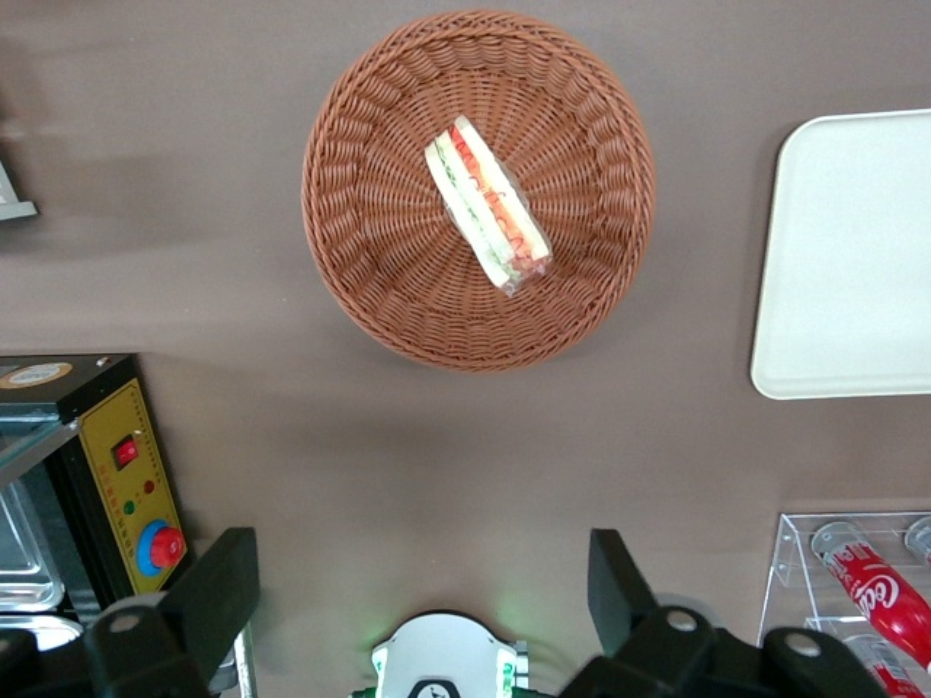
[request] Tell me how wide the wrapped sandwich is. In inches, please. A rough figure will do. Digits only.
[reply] 2
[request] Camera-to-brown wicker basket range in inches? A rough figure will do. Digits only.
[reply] 21
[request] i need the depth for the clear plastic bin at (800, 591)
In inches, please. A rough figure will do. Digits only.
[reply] 26
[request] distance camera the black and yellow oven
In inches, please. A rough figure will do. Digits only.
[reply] 21
